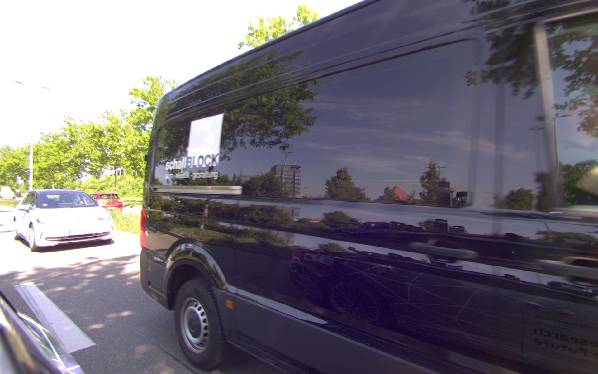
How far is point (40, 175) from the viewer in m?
71.6

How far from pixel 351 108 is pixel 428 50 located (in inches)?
18.8

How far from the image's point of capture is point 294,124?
1.91m

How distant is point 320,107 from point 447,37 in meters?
0.70

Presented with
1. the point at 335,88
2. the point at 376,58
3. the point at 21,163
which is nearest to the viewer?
the point at 376,58

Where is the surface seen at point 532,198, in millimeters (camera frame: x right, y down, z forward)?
(1963, 97, 2557)

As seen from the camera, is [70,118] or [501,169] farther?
[70,118]

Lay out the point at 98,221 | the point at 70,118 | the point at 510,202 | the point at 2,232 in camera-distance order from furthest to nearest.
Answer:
the point at 70,118, the point at 2,232, the point at 98,221, the point at 510,202

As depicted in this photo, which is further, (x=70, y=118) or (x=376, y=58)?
(x=70, y=118)

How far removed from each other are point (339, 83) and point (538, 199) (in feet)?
6.63

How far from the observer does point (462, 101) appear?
1409 millimetres

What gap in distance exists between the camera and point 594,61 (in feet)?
7.21

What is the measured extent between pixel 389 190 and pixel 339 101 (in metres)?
0.56

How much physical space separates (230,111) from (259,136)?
476mm

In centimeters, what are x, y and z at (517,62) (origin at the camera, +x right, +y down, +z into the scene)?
(84, -45, 117)

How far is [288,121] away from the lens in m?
2.01

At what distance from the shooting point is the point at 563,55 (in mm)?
2288

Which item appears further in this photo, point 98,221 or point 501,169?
point 98,221

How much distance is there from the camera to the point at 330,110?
1852 millimetres

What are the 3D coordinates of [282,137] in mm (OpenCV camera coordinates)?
(-75, -303, 2008)

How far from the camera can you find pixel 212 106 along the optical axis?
2.56 meters

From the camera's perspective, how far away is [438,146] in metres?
1.39

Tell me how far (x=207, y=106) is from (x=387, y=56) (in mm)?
1505
